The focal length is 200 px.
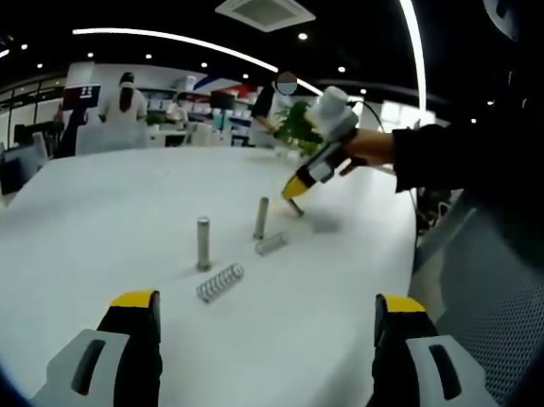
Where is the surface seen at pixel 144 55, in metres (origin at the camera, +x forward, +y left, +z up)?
(2.910, 2.936, 3.391)

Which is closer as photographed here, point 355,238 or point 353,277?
point 353,277

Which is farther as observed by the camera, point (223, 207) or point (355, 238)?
point (223, 207)

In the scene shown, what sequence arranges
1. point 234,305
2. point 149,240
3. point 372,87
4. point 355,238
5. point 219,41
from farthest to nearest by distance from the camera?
1. point 372,87
2. point 219,41
3. point 355,238
4. point 149,240
5. point 234,305

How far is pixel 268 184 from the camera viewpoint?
0.562 metres

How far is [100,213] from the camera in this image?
0.242 metres

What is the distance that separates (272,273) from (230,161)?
68.1 centimetres

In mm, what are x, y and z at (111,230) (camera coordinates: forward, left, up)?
(212, 225, -39)

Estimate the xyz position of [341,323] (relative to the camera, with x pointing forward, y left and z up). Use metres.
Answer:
(0.153, -0.064, -0.111)

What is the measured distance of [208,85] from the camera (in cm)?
426.2

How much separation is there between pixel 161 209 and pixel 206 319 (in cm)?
23.5

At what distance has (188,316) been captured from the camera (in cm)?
13.6

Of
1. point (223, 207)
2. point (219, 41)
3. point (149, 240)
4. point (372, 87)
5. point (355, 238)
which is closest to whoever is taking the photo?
point (149, 240)

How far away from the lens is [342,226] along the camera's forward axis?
0.365 metres

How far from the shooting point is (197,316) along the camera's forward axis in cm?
13.9

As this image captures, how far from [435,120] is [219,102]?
4.787m

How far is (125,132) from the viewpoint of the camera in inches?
36.98

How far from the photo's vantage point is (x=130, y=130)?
38.22 inches

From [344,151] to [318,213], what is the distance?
16.1cm

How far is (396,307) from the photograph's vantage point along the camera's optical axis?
78 millimetres

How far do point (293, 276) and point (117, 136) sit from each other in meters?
1.271

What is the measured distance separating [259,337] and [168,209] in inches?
10.49

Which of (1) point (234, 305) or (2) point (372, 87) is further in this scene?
(2) point (372, 87)
